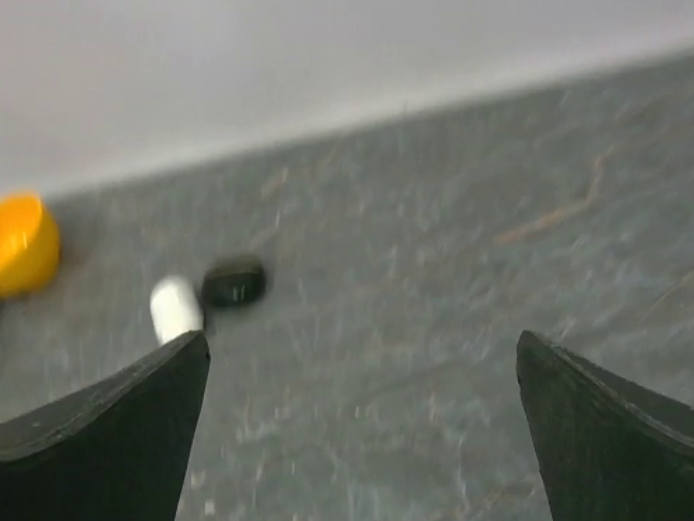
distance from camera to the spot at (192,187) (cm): 58
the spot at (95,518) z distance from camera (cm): 9
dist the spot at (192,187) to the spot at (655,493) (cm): 55
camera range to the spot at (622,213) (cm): 39
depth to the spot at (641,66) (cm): 46
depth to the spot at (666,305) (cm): 34
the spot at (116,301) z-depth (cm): 52
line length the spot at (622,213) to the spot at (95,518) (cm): 39
